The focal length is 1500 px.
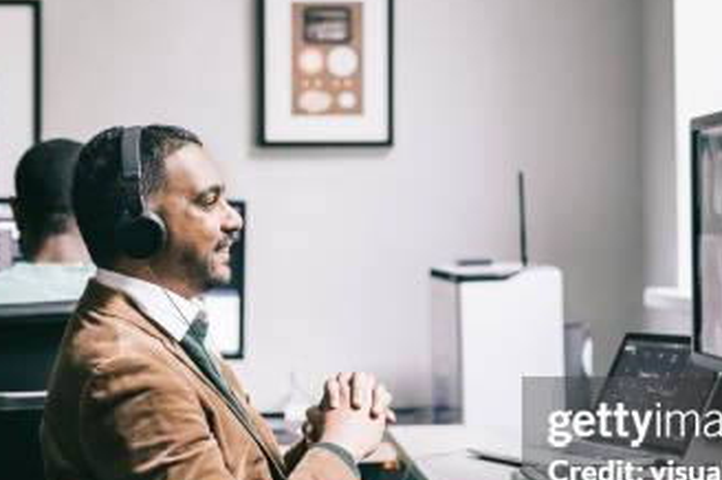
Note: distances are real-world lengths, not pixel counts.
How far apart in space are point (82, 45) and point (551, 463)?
200cm

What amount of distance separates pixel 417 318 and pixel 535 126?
1.88 ft

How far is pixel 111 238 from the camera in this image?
192cm

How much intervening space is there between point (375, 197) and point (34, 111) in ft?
2.87

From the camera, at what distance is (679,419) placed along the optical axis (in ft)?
8.28

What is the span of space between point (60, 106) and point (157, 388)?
219cm

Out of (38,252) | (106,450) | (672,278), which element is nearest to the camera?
(106,450)

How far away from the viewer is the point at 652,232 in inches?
147

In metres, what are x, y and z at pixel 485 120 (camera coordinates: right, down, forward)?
(0.32, -0.30, 3.82)

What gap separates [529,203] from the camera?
3824 mm

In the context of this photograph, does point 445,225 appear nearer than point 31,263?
No

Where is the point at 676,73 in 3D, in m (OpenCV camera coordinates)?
(0.72, -0.38, 3.44)

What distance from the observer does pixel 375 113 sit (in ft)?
12.5

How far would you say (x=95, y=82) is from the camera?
12.5 feet

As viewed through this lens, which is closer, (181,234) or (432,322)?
(181,234)

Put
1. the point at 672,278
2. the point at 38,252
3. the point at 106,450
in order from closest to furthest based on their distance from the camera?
the point at 106,450, the point at 38,252, the point at 672,278

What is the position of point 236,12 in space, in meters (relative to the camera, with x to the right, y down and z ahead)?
(-0.31, -0.57, 3.81)

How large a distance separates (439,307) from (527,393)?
1.08 feet

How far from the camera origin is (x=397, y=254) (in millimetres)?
3807

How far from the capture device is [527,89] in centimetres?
383

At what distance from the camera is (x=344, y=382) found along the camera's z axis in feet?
6.68

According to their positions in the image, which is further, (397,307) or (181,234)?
(397,307)

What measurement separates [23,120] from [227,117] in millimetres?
505
